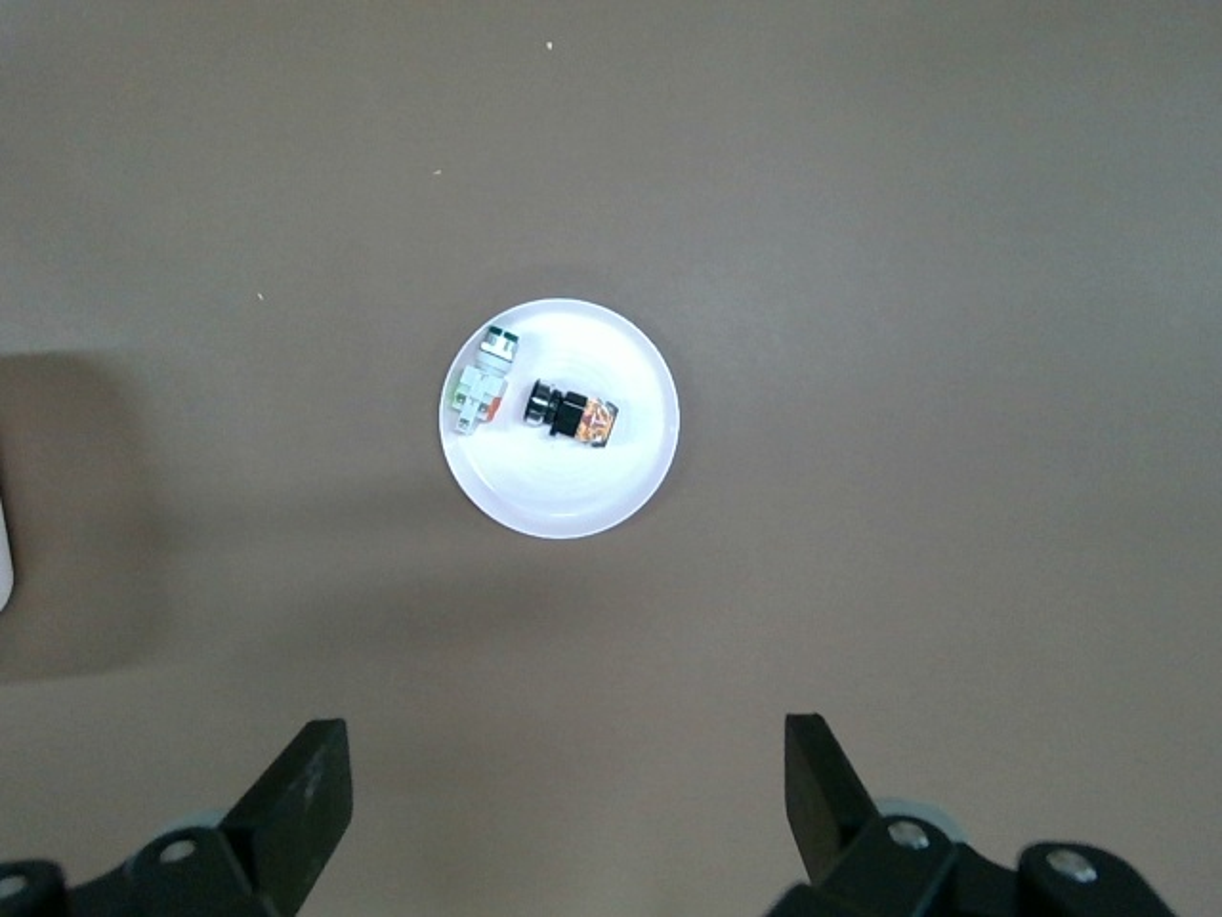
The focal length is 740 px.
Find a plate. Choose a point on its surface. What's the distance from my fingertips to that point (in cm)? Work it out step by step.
Where the fingertips would meet: pixel (566, 730), depth ≈ 16.4 cm
Plate: pixel (545, 486), depth ≈ 58.8 cm
Forward = object depth − fingertip depth = 58.8 − 16.4 = 42.4 cm
Right of the fingertips ≈ -4.5 cm
Down from the fingertips ≈ -4.0 cm
Straight-line distance = √(forward² + right² + down²) = √(42.4² + (-4.5)² + (-4.0)²) = 42.8 cm
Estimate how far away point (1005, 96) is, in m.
0.572
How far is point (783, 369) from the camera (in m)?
0.587
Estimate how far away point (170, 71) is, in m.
0.551
